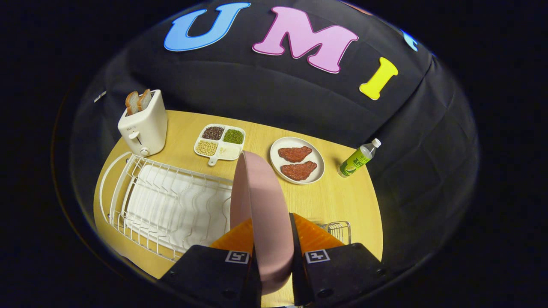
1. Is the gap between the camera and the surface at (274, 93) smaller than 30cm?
no
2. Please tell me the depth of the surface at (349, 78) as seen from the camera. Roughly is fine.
approx. 45cm
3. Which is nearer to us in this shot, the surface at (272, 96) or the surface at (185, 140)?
the surface at (185, 140)
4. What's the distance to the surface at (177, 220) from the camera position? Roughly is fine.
approx. 24cm
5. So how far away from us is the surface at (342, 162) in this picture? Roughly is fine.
approx. 56cm
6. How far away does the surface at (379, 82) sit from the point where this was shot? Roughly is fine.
approx. 44cm
